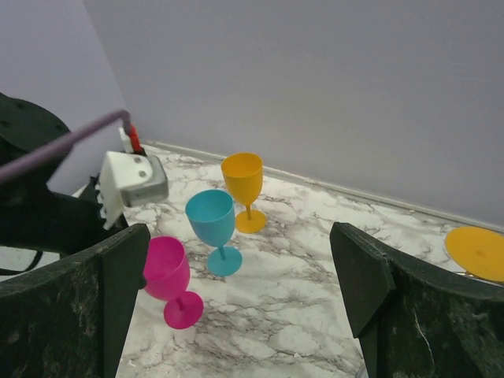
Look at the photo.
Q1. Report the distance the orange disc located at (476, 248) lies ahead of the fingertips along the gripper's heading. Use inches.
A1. Approximately 3 in.

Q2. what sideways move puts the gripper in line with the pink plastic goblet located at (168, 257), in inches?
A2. 5 in left.

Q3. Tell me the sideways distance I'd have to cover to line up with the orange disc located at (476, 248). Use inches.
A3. 10 in right.

